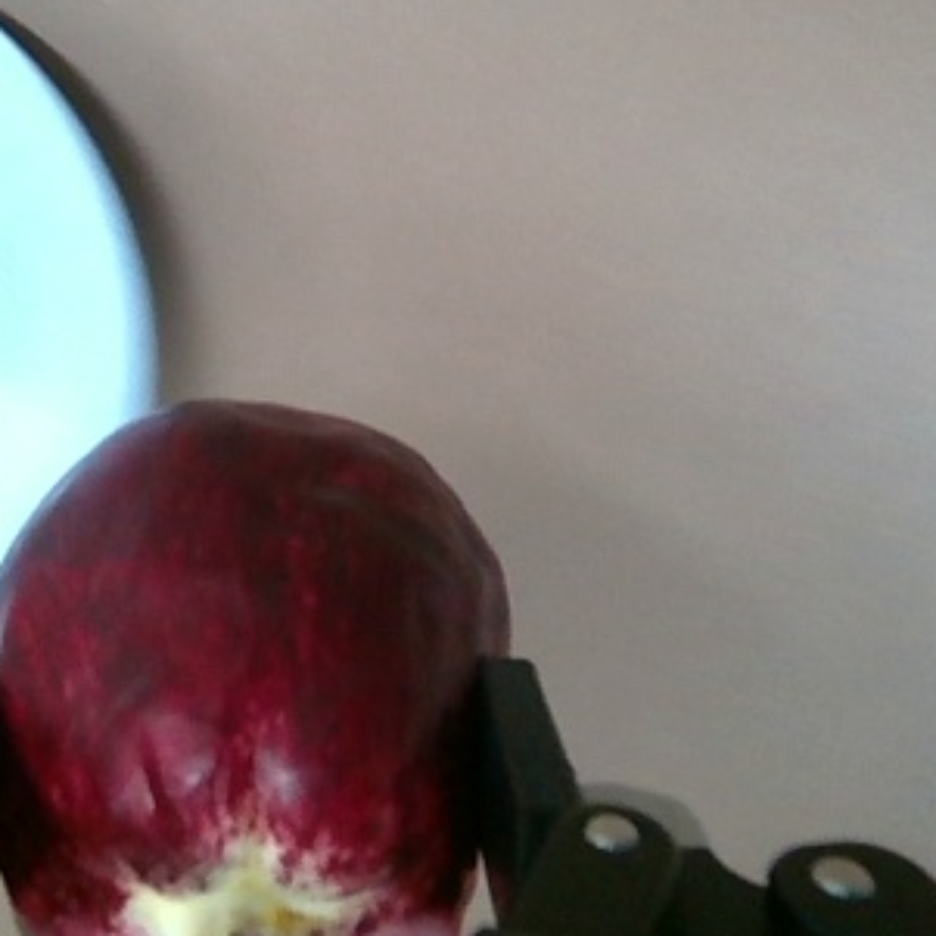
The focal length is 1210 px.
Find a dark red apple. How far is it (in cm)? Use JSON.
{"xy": [244, 620], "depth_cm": 12.8}
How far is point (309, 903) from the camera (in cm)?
12.2
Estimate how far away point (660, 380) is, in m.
0.30
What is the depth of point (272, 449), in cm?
14.9
